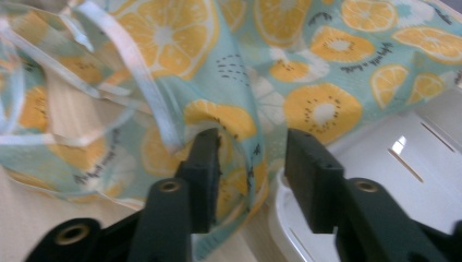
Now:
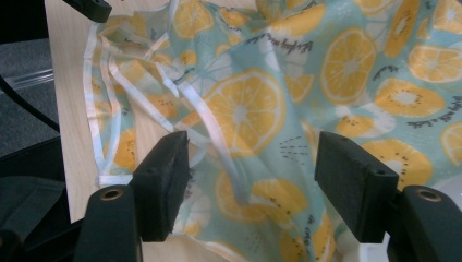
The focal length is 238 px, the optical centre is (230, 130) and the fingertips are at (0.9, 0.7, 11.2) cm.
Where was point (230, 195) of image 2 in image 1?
[155, 152]
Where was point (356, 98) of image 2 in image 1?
[292, 42]
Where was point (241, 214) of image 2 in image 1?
[165, 168]
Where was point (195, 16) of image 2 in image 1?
out of view
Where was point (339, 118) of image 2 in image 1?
[274, 60]
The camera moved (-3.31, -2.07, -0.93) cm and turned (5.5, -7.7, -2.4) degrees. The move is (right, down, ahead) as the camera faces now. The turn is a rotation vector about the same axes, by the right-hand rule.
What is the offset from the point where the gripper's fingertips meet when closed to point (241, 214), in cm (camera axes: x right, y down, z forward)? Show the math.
In image 1: (165, 168)
Lens distortion: small
With the camera's turn undone = (165, 168) rotated by (-5.5, 7.7, 2.4) degrees = (195, 188)
Shift in x = 195 − 241 = -46 px
Pixels from centre = 195 − 230 = -35 px
Depth = (focal length × move right − pixels from centre × move ahead) ÷ shift = (238 × (-3.31) − (-35) × (-0.93)) ÷ (-46) = (-787.78 − 32.55) ÷ (-46) = -820.33 ÷ (-46) = 17.8 cm
Right of the camera = (x − centre x) × depth ÷ focal length = (241 − 230) × 17.8 ÷ 238 = 0.8 cm
Down from the camera = (y − centre y) × depth ÷ focal length = (214 − 130) × 17.8 ÷ 238 = 6.3 cm
From the fingertips = (right, down, depth) − fingertips = (0.8, 6.3, 17.8) − (0.9, 0.7, 11.2) = (-0.1, 5.6, 6.6) cm
Between the fingers? no
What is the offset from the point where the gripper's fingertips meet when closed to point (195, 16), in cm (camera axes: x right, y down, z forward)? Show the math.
In image 1: out of view, so can't triangulate
Depth by eye ≈ 25.4 cm
Right of the camera = (x − centre x) × depth ÷ focal length = (195 − 230) × 25.4 ÷ 238 = -3.7 cm
Down from the camera = (y − centre y) × depth ÷ focal length = (16 − 130) × 25.4 ÷ 238 = -12.2 cm
From the fingertips = (right, down, depth) − fingertips = (-3.7, -12.2, 25.4) − (0.9, 0.7, 11.2) = (-4.6, -12.9, 14.2) cm
Between the fingers? no
